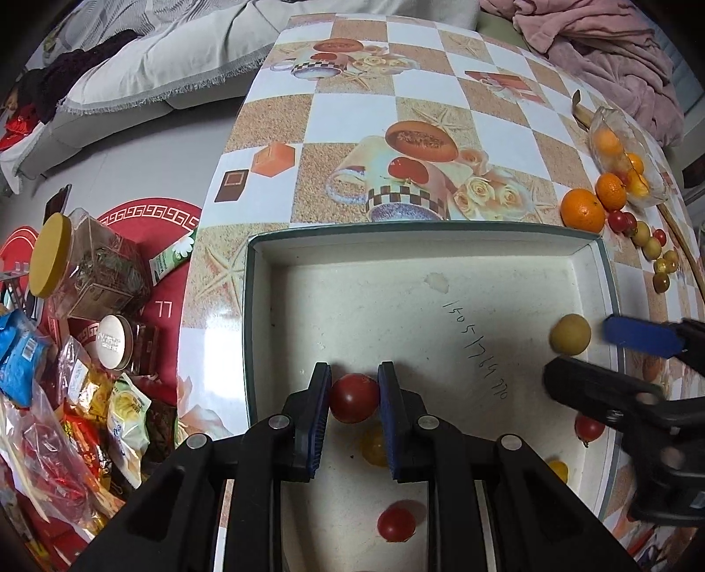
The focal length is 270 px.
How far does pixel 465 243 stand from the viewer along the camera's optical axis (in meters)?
0.128

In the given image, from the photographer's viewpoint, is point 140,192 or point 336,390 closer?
point 336,390

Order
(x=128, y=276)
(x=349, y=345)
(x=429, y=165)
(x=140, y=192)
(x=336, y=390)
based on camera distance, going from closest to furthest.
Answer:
(x=336, y=390), (x=349, y=345), (x=429, y=165), (x=128, y=276), (x=140, y=192)

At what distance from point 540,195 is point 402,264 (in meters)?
0.134

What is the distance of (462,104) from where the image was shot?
0.177 metres

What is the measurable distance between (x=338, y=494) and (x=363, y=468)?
0.021m

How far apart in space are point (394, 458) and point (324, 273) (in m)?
0.096

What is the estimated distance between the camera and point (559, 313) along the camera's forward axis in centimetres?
14.0

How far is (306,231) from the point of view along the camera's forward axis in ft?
0.369

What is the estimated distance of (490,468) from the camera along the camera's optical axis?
6.0 centimetres

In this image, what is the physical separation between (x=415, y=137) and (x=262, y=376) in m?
0.180

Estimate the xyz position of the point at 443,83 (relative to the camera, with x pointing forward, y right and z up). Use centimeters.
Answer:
(18.3, 8.2, 20.1)

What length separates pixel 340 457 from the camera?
120mm

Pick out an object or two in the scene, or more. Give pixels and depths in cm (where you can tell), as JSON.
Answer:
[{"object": "box", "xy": [590, 282]}, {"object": "red tomato", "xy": [354, 397], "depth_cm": 10.8}]

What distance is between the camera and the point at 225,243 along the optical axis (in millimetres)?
145

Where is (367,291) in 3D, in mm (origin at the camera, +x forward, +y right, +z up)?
(138, 6, 5)

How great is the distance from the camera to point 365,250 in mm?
129

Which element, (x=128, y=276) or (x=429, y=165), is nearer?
(x=429, y=165)
